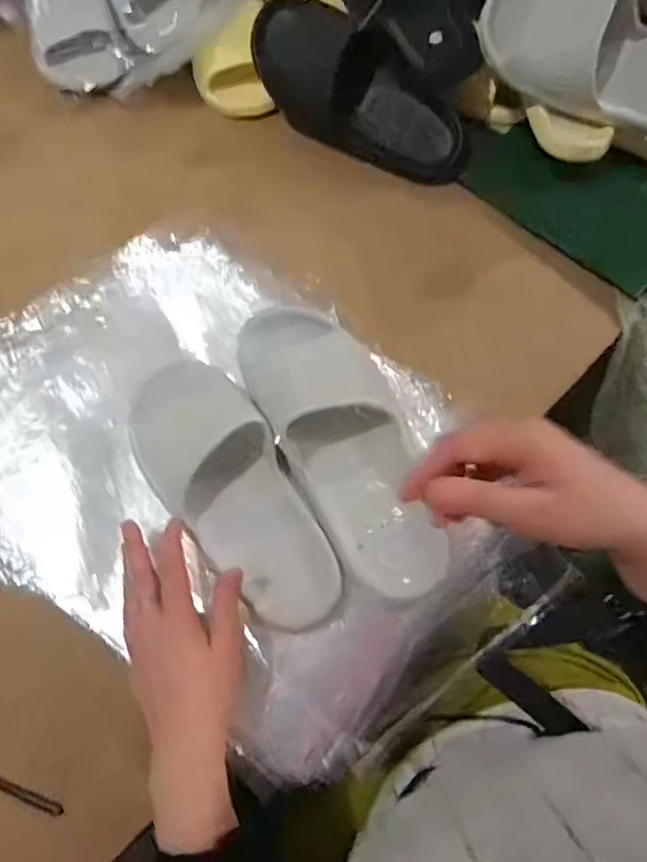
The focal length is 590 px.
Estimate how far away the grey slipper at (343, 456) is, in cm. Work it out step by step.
Edges: (274, 308), (426, 594)
True size across the line of sight ≈ 27.7 cm
Apparent size = √((426 − 274)² + (594 − 308)²) = 324 px
Distance from the camera = focal length × true size / apparent size = 590 × 27.7 / 324 = 50.4 cm
